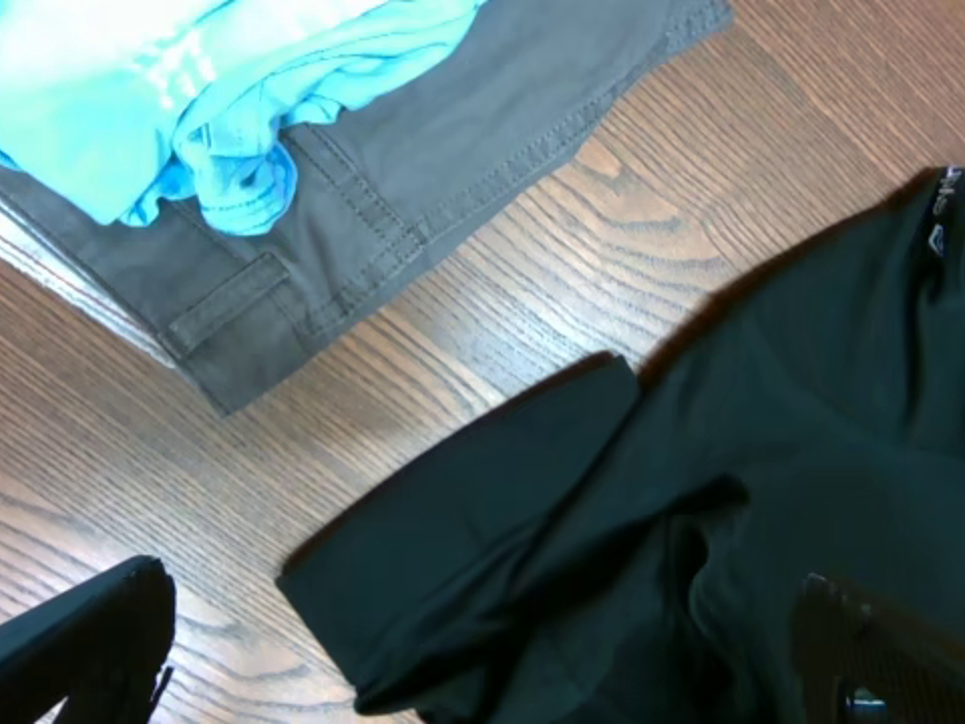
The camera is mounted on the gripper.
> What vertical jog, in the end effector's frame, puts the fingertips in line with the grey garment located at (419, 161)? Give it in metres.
The up/down offset of the grey garment located at (419, 161) from the tool axis, in the gripper frame, is 0.034 m up.
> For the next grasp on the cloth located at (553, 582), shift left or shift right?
To grasp the cloth located at (553, 582), the jaws have to slide right.
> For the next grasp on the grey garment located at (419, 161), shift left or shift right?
To grasp the grey garment located at (419, 161), the jaws have to slide left.
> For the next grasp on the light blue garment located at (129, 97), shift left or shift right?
To grasp the light blue garment located at (129, 97), the jaws have to slide left.
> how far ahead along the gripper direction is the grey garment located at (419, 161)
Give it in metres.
Only counting the approach direction, the grey garment located at (419, 161) is forward of the fingertip plane by 0.173 m.
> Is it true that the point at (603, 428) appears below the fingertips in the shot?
No.
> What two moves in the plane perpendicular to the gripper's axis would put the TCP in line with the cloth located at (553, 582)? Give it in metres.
In the end effector's frame, pointing the fingers straight at the cloth located at (553, 582) calls for a shift of 0.032 m to the right and 0.160 m down.
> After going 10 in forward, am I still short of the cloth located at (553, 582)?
No
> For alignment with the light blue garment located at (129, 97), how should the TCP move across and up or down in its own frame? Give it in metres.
To center the light blue garment located at (129, 97) on the tool axis, the gripper moves 0.110 m to the left and 0.058 m up.
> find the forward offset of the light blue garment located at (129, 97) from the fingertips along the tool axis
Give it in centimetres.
For the fingertips to be even with the light blue garment located at (129, 97), the arm must advance 14.5 cm.
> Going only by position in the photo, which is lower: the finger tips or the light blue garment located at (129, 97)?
In the photo, the finger tips appear lower than the light blue garment located at (129, 97).
